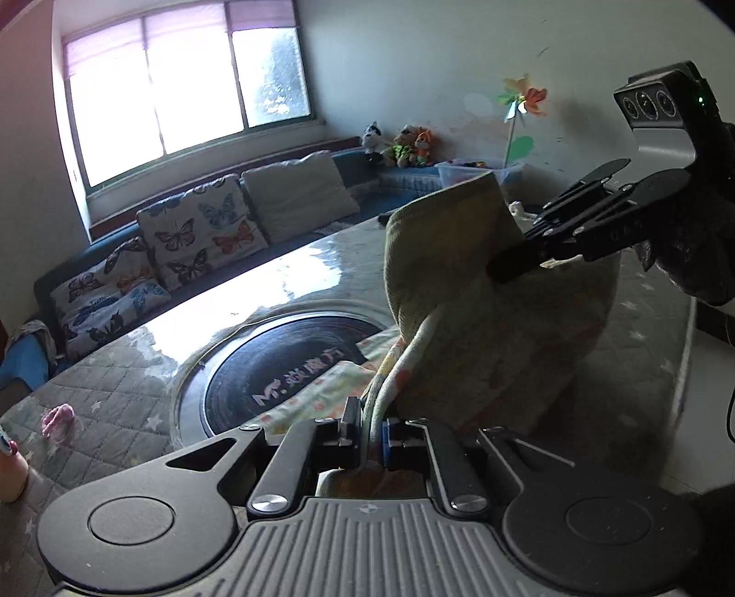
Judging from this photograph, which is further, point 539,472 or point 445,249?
point 445,249

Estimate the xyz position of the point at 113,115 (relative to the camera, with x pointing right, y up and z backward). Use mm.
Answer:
(-1907, 1537, -1619)

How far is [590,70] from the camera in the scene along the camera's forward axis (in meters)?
0.997

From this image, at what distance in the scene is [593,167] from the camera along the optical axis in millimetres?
1289

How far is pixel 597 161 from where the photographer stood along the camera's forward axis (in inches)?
49.42

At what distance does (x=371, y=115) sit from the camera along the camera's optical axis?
7.447 ft

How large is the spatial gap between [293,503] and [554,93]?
1.893 metres

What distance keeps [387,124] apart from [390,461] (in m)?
2.596

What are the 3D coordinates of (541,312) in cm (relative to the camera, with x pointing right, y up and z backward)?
(10.8, 0.7, -19.7)

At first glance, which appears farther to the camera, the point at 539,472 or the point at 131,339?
the point at 131,339

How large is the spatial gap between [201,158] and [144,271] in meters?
1.197

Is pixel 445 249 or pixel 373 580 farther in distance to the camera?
pixel 445 249

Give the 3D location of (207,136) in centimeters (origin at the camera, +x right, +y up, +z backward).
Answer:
(-129.0, 147.6, -219.0)

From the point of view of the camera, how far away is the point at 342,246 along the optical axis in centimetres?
52.8

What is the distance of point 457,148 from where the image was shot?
1.891 meters

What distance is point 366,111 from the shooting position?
2284 millimetres

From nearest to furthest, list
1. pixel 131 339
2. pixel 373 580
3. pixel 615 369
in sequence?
pixel 373 580
pixel 615 369
pixel 131 339

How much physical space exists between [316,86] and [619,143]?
2521mm

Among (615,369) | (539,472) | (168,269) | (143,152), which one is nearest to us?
(539,472)

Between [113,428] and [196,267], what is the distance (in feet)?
4.737

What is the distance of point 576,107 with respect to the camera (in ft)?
3.870

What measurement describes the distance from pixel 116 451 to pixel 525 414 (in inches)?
13.97

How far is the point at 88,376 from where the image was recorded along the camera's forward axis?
35.2cm
